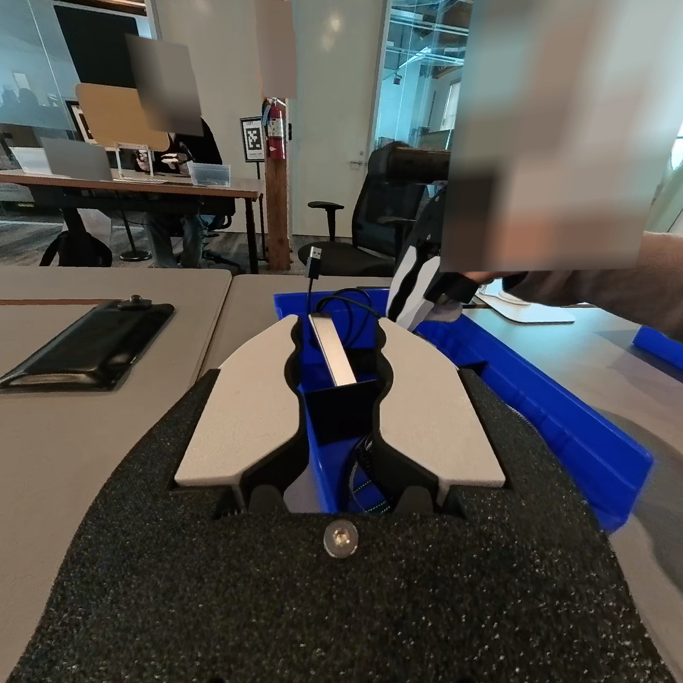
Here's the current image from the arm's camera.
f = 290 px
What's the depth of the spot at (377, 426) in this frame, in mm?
73 mm
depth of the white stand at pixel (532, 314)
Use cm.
60.3 cm
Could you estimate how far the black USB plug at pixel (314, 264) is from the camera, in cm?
26.6 cm
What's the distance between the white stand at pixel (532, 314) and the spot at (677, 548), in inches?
17.7 in
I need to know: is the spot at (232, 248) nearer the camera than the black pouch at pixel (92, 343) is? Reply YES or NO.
NO
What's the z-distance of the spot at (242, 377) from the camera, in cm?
8.9 cm
